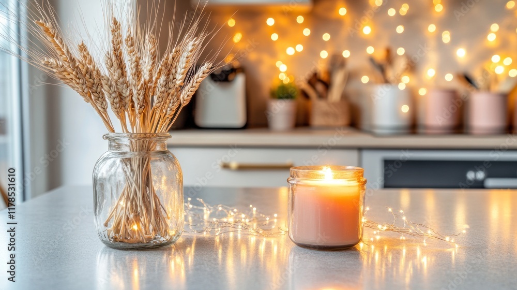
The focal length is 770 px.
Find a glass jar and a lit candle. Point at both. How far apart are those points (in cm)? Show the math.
Glass jar: pixel (138, 192), depth ≈ 96.0 cm
Lit candle: pixel (325, 206), depth ≈ 96.9 cm
Gap in the image plane ≈ 23.5 cm
Depth gap = 96.9 − 96.0 = 0.9 cm
Total distance = √(gap in the image plane² + depth gap²) = √(23.5² + 0.9²) = 23.5 cm
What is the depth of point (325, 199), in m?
0.968
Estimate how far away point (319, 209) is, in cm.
96.9
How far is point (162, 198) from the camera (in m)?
0.974
